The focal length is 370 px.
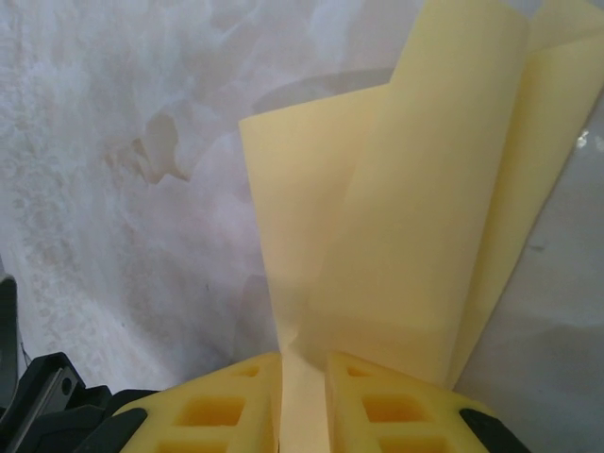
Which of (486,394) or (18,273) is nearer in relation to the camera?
(486,394)

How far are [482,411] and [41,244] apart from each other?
1.212ft

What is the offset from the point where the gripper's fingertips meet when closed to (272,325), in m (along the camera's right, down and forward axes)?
(-0.011, -0.004, 0.029)

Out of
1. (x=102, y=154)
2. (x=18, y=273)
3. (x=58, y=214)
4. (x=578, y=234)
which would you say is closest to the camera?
(x=578, y=234)

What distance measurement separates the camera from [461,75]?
0.07 m

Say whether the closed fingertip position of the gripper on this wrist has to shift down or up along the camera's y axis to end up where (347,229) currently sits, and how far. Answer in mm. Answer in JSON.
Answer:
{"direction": "up", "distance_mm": 35}

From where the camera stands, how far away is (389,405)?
7.1 centimetres

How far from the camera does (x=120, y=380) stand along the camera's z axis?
25.1 cm

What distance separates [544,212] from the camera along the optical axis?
6.4cm

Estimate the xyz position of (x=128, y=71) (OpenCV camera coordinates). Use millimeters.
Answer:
(-72, -66, 152)

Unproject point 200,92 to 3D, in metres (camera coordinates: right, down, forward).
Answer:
(-0.034, -0.046, 0.122)

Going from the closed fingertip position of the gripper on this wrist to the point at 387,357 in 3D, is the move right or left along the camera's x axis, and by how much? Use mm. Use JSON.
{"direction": "right", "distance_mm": 19}

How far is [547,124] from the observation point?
60 mm

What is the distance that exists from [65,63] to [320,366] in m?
0.21

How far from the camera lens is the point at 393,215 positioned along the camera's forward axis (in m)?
0.08

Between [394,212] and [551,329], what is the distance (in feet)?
0.12

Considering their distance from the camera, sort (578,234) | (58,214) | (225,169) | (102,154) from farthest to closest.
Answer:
(58,214) > (102,154) > (225,169) > (578,234)

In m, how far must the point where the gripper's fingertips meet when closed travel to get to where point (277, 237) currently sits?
0.04

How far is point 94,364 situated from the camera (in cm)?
28.8

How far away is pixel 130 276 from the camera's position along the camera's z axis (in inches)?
7.78

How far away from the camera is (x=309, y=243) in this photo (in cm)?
10.1

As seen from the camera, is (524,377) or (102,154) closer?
(524,377)

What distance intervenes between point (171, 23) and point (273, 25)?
0.165 ft

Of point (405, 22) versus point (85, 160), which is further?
point (85, 160)

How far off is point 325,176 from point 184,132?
6.7 centimetres

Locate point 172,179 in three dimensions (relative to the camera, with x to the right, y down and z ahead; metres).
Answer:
(-0.051, -0.020, 0.146)

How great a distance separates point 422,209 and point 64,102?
22.2cm
